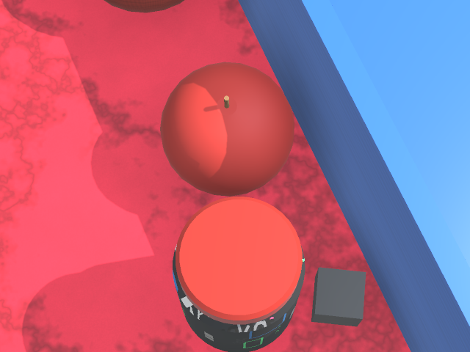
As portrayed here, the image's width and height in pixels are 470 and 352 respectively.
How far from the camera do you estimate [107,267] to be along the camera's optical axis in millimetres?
511

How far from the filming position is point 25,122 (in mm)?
537

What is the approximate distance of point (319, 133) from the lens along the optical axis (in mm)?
499

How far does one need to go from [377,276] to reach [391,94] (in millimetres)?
108

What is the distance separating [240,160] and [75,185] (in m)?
0.108

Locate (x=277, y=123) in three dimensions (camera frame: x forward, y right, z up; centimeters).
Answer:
(47.7, 2.2, 2.7)

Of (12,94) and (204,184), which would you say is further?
(12,94)

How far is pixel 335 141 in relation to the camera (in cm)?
47.1

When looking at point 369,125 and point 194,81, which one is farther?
point 194,81

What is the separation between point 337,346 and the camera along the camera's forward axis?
49.8 centimetres

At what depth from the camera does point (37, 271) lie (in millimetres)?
510

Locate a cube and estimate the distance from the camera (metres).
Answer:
(338, 297), 0.481 metres

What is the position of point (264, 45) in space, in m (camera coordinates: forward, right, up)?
(0.540, 0.017, 0.075)

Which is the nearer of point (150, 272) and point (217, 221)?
point (217, 221)

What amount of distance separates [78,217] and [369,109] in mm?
189

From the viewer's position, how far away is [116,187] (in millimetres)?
525

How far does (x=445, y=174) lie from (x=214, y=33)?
0.157m

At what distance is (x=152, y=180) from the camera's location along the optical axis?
1.727 feet
